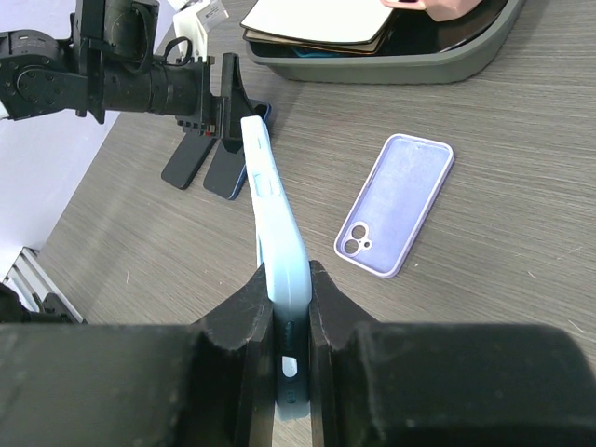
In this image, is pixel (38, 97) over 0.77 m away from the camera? no
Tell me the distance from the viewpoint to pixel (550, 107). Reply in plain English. Looks like 0.340 m.
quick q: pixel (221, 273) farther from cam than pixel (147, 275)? no
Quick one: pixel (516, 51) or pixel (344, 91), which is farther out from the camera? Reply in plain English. That would be pixel (344, 91).
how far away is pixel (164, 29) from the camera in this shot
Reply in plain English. Somewhere near 0.855 m.
